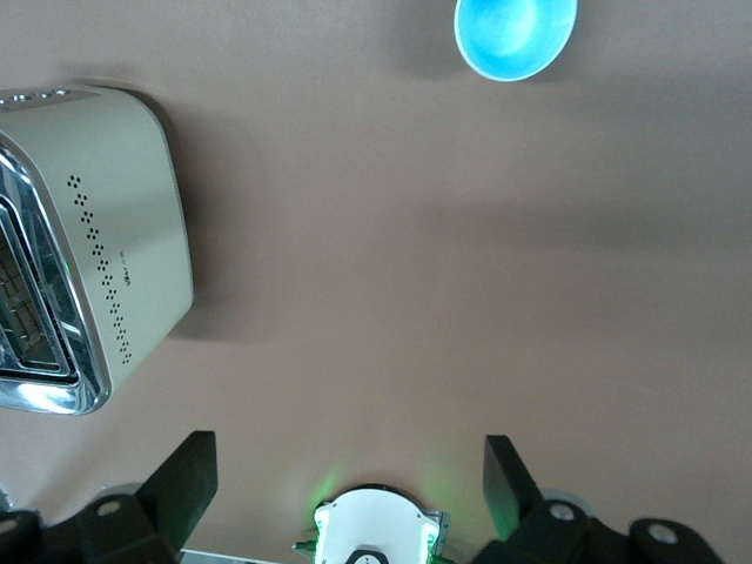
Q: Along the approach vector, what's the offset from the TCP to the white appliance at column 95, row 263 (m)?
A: I'd say 0.186 meters.
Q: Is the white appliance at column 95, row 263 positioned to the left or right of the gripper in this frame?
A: Going by the photo, left.
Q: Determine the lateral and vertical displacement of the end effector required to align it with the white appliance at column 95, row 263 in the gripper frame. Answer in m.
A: Move 0.206 meters to the left and 0.064 meters up.
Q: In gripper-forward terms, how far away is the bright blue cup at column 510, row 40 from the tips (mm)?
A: 225 millimeters in the pointing direction.
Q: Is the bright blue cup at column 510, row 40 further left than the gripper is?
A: nope
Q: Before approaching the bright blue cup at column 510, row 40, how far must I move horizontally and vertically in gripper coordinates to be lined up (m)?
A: The sideways and vertical offset from the gripper's axis to the bright blue cup at column 510, row 40 is 0.116 meters to the right and 0.244 meters up.
